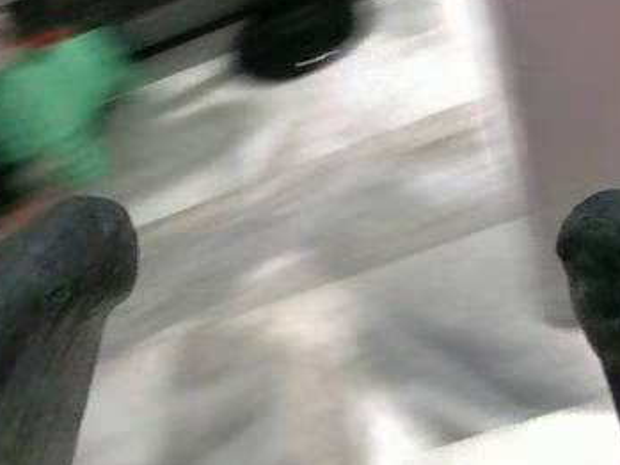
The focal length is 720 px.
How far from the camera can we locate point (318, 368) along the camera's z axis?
1.013 m

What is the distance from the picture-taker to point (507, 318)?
952mm

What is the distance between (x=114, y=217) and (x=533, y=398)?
0.858 m

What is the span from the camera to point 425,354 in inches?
37.90

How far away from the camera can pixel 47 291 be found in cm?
7.5

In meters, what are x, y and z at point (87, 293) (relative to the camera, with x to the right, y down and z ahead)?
(-0.026, 0.007, 0.085)

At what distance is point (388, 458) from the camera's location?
89.3 cm

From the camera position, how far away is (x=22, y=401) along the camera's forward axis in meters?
0.069

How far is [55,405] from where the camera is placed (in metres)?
0.079

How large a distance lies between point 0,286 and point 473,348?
0.915 metres

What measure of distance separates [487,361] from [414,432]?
0.425ft

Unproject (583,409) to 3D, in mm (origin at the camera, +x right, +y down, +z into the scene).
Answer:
(318, 206, 849)

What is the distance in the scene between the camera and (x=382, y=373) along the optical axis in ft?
3.176

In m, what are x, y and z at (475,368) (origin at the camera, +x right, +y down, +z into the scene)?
(0.209, 0.172, 0.924)

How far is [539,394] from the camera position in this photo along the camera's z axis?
0.876 m
